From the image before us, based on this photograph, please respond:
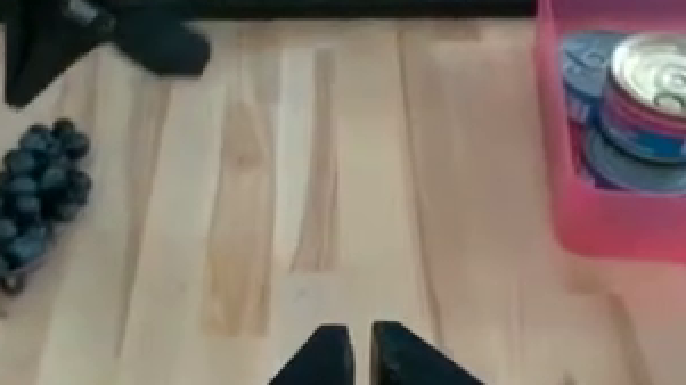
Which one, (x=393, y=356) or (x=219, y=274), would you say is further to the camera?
(x=219, y=274)

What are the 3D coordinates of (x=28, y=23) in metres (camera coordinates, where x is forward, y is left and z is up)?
(0.436, 0.187, 0.100)

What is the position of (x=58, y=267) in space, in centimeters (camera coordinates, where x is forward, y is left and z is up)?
(46.8, 18.4, -4.9)

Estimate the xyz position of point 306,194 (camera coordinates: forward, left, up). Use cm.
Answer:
(51.8, 2.6, -0.2)

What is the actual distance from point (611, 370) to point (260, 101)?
12.67 inches

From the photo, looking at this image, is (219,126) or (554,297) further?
(219,126)

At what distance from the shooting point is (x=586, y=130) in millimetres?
528

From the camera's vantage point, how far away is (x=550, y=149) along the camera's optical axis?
1.735 feet

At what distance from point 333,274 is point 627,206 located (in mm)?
181

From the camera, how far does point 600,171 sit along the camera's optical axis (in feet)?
1.641

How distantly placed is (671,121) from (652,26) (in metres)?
0.195

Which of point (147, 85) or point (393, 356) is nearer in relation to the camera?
point (393, 356)

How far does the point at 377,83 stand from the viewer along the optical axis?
60.7cm

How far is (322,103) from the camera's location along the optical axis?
1.928 feet

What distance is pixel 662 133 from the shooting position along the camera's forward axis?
1.578 ft

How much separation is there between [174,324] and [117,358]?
3.9 cm

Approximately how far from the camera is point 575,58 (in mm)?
582

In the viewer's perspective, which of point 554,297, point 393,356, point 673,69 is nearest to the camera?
point 393,356

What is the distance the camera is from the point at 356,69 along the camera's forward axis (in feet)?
2.030

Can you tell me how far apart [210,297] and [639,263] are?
0.903ft

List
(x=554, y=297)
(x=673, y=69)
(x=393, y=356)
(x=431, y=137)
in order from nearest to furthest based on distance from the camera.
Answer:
(x=393, y=356)
(x=554, y=297)
(x=673, y=69)
(x=431, y=137)

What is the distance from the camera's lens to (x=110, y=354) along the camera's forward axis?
16.73 inches

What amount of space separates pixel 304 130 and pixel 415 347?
18.77 inches
